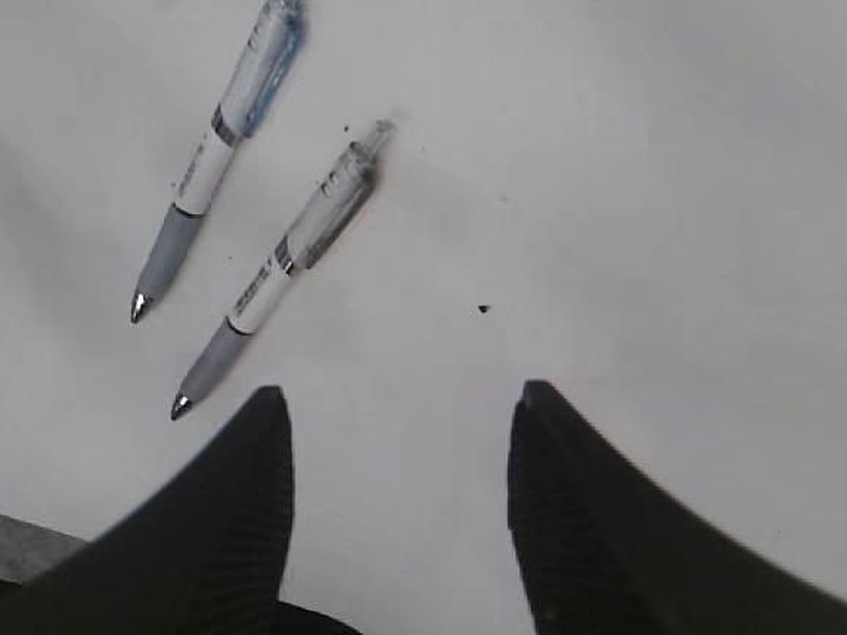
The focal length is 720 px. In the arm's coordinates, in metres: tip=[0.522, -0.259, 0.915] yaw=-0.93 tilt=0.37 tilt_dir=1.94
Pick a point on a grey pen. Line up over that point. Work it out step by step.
Grey pen: pixel (276, 36)
Spot straight below the gripper: (524, 213)
Error right in the image ≈ -0.086 m
Error up in the image ≈ 0.053 m
Image right, in the arm's axes = (cos(yaw), sin(yaw)) = (cos(-0.93), sin(-0.93)) = (0.598, -0.802)
Image up, in the arm's axes = (-sin(yaw), cos(yaw)) = (0.802, 0.598)
Move = error right × image right + error up × image up = -0.086 × (0.598, -0.802) + 0.053 × (0.802, 0.598) = (-0.009, 0.101) m
New position = tip + move = (0.522, -0.259) + (-0.009, 0.101) = (0.513, -0.158) m
Length of the move = √((-0.009)² + 0.101²) = 0.101 m
Lined up before moving (within 0.02 m)? 0.101 ≥ 0.02, so no
